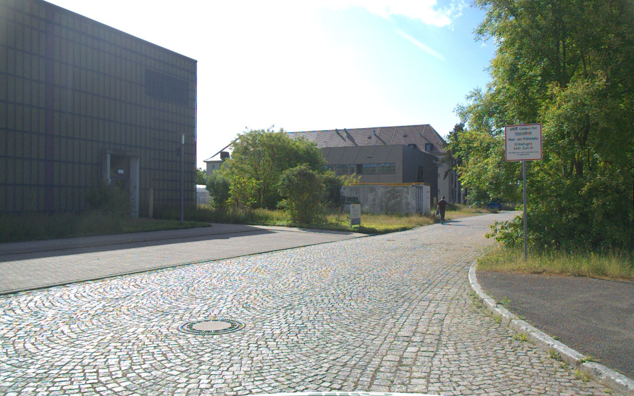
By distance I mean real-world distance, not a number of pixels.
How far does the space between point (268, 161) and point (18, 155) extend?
834 inches

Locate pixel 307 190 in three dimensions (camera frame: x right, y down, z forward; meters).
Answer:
(-0.75, -0.22, 27.58)

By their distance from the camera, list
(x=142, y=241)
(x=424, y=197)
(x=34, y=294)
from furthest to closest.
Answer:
1. (x=424, y=197)
2. (x=142, y=241)
3. (x=34, y=294)

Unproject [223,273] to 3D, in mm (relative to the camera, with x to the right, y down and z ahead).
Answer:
(-2017, 1525, 10843)

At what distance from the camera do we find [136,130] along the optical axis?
103 ft

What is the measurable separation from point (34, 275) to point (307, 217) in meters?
19.1

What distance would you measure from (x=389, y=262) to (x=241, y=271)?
3.72m

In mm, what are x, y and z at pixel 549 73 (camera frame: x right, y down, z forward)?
(5774, -2943, 13529)

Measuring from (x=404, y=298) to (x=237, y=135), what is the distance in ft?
122

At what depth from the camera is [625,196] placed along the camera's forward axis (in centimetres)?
1209

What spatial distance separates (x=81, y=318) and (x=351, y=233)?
59.6 feet

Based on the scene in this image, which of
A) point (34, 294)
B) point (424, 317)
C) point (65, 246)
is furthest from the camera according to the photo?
point (65, 246)

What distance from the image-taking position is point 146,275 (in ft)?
34.1

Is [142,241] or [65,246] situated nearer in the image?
[65,246]

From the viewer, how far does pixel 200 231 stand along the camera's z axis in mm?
22295

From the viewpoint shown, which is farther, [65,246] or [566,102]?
[65,246]

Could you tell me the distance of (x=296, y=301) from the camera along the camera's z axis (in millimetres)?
7759

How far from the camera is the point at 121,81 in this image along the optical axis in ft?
99.2

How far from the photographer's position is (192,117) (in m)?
36.1

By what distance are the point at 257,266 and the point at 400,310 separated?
16.6 ft

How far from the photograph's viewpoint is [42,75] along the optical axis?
1005 inches

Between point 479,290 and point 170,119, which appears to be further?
point 170,119

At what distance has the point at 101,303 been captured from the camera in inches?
300
